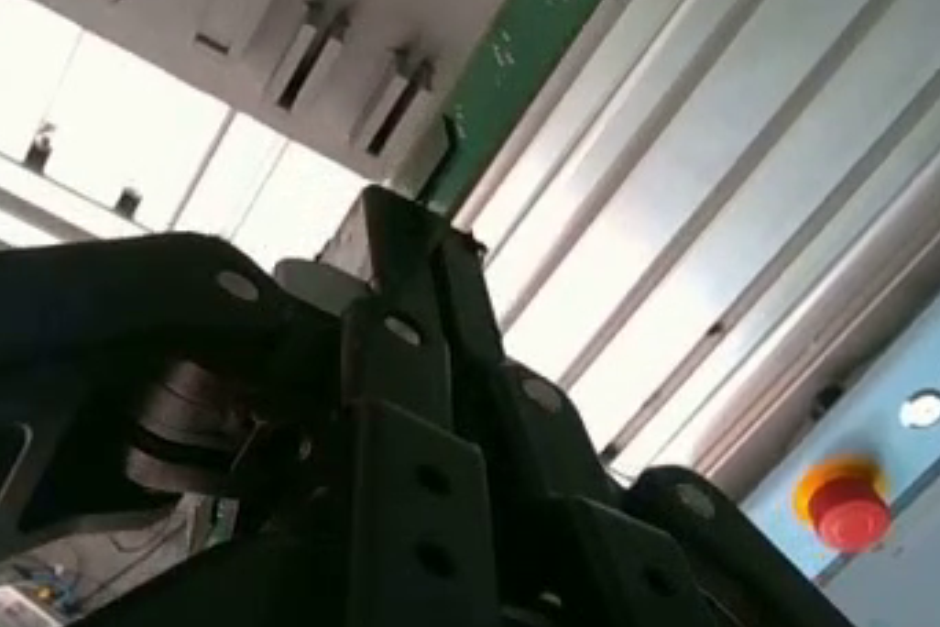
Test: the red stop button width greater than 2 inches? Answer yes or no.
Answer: No
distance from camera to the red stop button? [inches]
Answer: 16.8 inches
